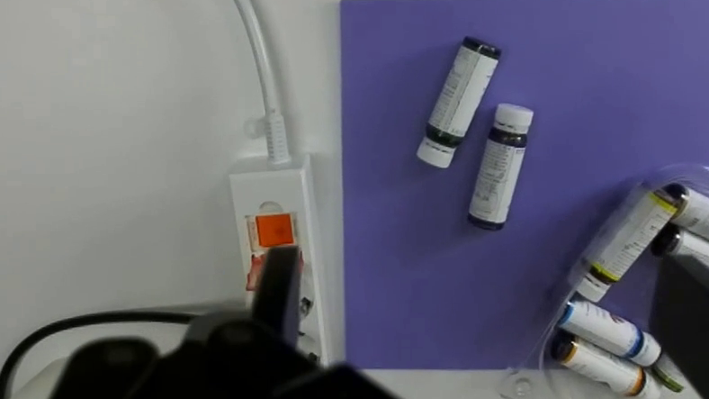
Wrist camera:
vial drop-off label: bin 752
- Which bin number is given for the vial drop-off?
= The vial drop-off is bin 752.
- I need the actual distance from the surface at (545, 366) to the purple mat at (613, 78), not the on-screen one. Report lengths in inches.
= 8.2
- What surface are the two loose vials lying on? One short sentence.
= They're lying on a flat purple mat or sheet.
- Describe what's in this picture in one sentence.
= Two small labelled vials lie on a purple sheet, with more vials in a clear container at the lower right, a white power strip with an orange switch on the left, and dark gripper parts at the bottom and right edges.
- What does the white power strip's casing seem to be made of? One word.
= Plastic
